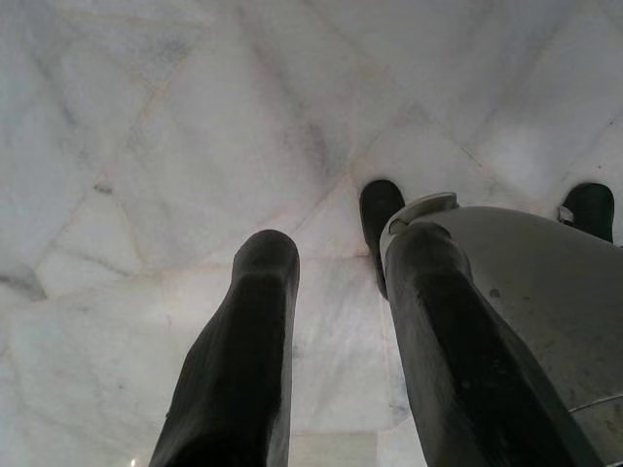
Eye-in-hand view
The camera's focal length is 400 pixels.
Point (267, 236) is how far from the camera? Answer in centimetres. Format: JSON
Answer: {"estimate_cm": 9.6}
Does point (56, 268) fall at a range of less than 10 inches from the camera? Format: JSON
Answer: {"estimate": false}
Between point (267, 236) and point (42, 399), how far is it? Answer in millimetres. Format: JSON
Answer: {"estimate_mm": 805}
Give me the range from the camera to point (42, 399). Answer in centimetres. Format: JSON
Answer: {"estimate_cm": 68.3}
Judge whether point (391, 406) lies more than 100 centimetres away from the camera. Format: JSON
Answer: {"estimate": false}
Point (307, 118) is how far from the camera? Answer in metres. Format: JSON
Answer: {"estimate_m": 0.565}
